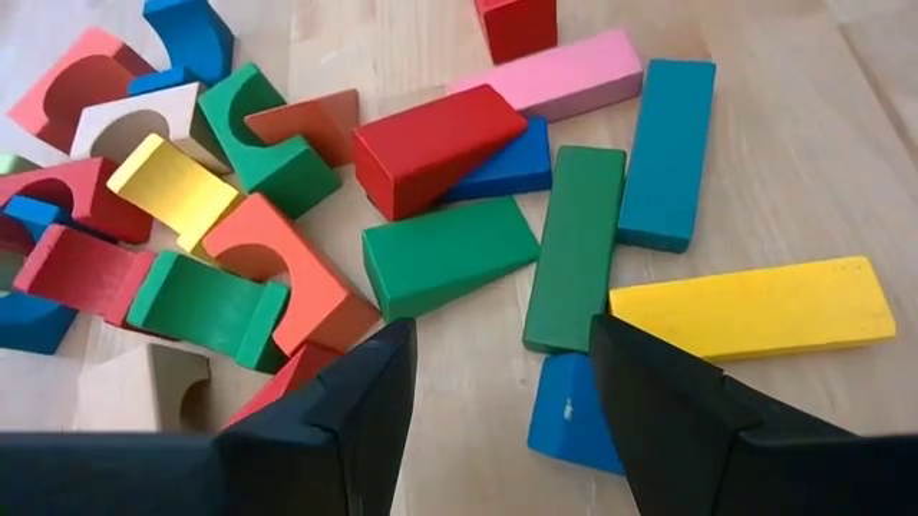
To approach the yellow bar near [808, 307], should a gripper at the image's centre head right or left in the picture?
right
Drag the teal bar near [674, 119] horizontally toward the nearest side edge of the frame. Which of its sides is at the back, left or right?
left
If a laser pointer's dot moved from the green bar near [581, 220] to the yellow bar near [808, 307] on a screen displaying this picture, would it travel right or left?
right
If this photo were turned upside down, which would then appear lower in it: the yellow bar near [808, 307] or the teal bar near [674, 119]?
the teal bar
